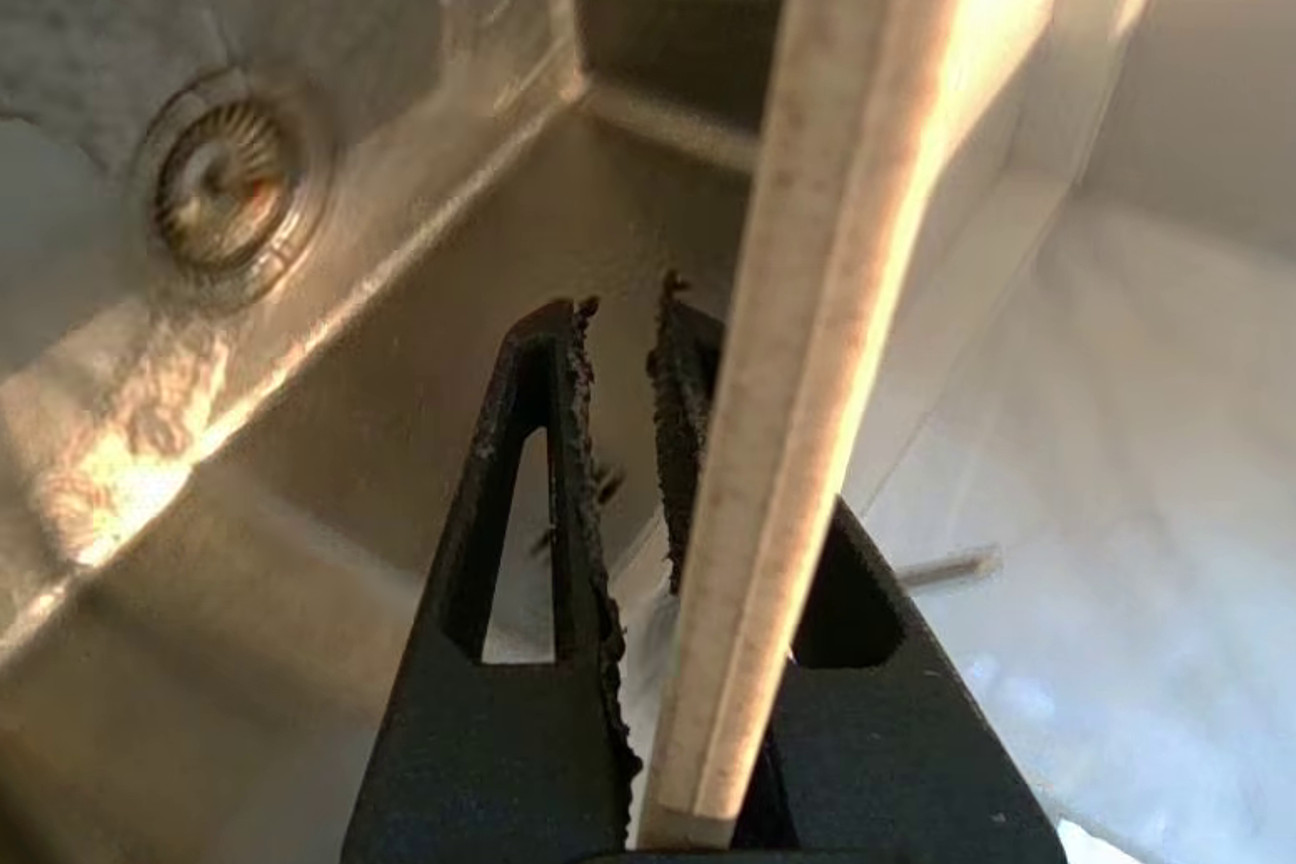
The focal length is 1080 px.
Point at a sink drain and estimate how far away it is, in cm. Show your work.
Position in the image: (234, 155)
Edges: (168, 260), (293, 104)
Span in pixels = sqrt((293 - 168)^2 + (260 - 104)^2) = 200 px
Physical span: about 9.0 cm
Depth = focal length * physical span / span in pixels = 1080 * 9.0 / 200 = 48.6 cm
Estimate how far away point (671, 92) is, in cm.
61.7
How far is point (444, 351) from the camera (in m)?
0.551
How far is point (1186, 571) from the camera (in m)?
0.550
